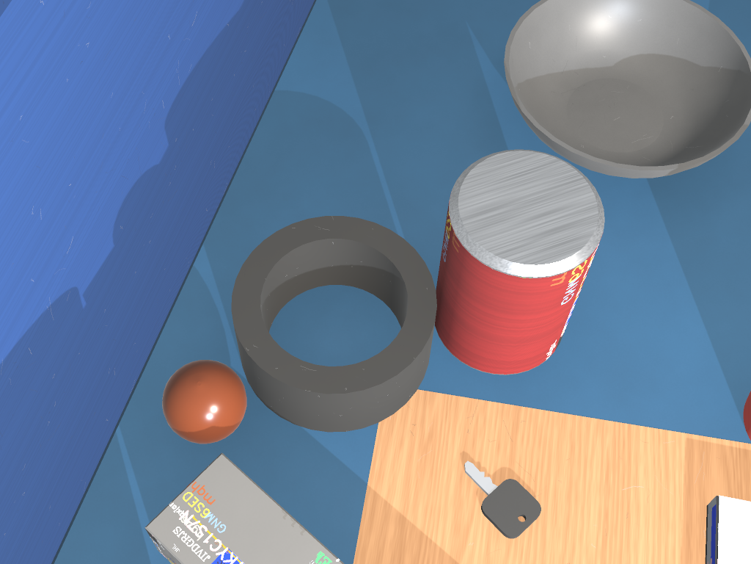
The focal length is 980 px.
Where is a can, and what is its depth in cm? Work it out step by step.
Location: (514, 258)
Edge pixels: (444, 235), (580, 288)
Size in the image = √((580 − 444)² + (288 − 235)²) = 146 px
Physical size ≈ 7.1 cm
Depth = focal length × physical size / size in the image = 980 × 7.1 / 146 = 47.7 cm
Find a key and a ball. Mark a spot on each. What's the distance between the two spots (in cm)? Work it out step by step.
Key: pixel (505, 503), depth ≈ 49.6 cm
Ball: pixel (204, 402), depth ≈ 48.1 cm
Difference in the image plane ≈ 15.9 cm
Depth difference = 49.6 − 48.1 = 1.5 cm
Distance = √(difference in the image plane² + depth difference²) = √(15.9² + 1.5²) = 16.0 cm
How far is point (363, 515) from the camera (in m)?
0.495
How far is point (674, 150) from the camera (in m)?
0.613
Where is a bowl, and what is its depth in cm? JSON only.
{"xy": [629, 83], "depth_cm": 64.5}
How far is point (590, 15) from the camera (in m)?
0.644
